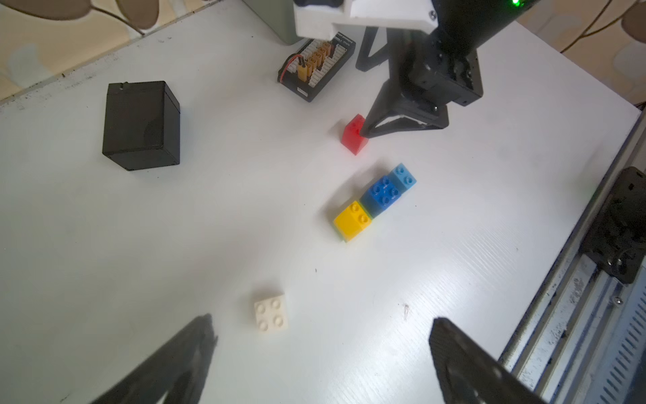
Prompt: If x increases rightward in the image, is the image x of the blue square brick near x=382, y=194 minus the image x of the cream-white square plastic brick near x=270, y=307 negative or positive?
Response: Positive.

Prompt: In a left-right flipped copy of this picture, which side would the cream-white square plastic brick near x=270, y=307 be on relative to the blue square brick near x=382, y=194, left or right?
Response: Right.

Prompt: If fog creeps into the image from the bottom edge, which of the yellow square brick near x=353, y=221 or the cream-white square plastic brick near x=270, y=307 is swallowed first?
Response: The cream-white square plastic brick.

